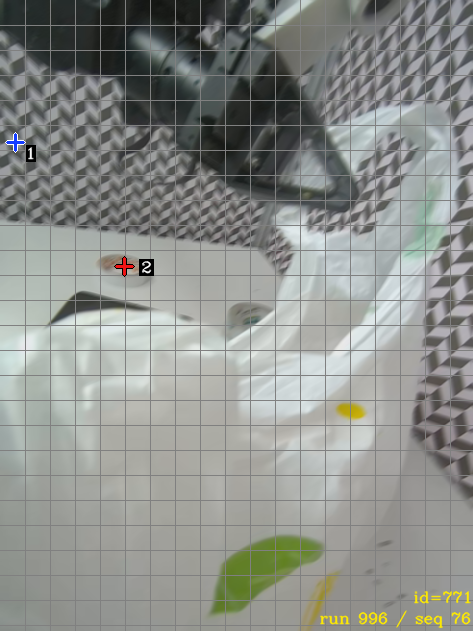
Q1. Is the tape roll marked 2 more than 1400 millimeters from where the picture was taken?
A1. no

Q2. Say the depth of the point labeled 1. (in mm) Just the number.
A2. 705

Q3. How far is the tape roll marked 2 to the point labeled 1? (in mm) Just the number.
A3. 347

